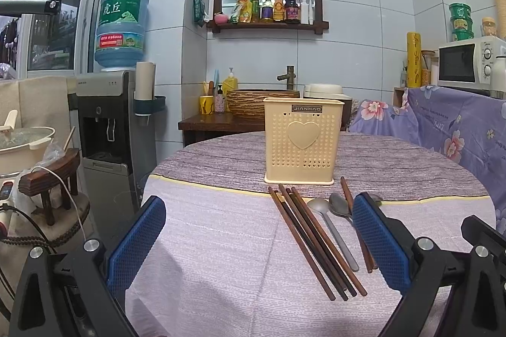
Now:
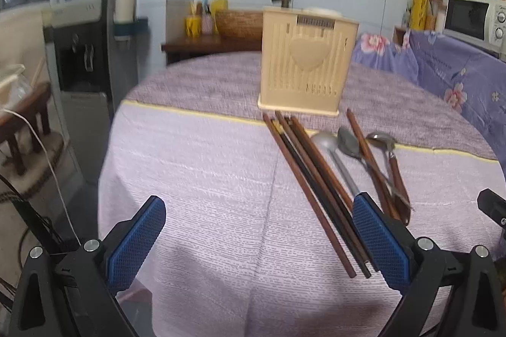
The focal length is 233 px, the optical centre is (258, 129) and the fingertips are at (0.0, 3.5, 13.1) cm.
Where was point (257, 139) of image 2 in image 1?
[263, 207]
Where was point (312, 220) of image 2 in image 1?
[303, 262]
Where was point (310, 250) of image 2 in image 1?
[300, 282]
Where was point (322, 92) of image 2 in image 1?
[317, 166]
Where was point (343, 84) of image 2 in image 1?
[336, 156]
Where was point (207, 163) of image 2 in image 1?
[223, 226]
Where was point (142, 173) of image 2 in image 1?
[172, 231]
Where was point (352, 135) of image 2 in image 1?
[342, 198]
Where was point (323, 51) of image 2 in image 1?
[315, 132]
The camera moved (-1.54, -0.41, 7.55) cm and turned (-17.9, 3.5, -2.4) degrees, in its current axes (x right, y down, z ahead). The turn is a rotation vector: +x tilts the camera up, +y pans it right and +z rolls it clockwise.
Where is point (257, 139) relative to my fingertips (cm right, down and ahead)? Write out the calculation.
Same point in image 1: (263, 207)
Lens distortion: small
With the camera's turn undone = (263, 207) rotated by (17.9, -3.5, 2.4) degrees = (247, 131)
Shift in x = 247 - 257 = -10 px
Pixels from centre = 247 - 258 = -11 px
Depth = (focal length · move right - pixels from centre · move ahead) / shift = (233 · (-1.54) - (-11) · 7.55) / (-10) = (-358.82 - (-83.05)) / (-10) = -275.77 / (-10) = 27.6 cm
Right of the camera = (x - centre x) · depth / focal length = (257 - 258) · 27.6 / 233 = -0.1 cm
Down from the camera = (y - centre y) · depth / focal length = (139 - 129) · 27.6 / 233 = 1.2 cm
Offset = (right, down, depth) - fingertips = (-0.1, 1.2, 27.6) - (0.0, 3.5, 13.1) = (-0.1, -2.3, 14.5) cm
Would the fingertips close on that exact spot? no
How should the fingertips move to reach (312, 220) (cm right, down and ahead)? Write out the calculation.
Same point in image 1: (303, 262)
Lens distortion: too large to triangulate
Depth ≈ 17.8 cm
Right of the camera ≈ 4.4 cm
Down from the camera ≈ 7.4 cm
Offset = (right, down, depth) - fingertips = (4.4, 7.4, 17.8) - (0.0, 3.5, 13.1) = (4.4, 3.9, 4.7) cm
Would the fingertips close on that exact spot? no
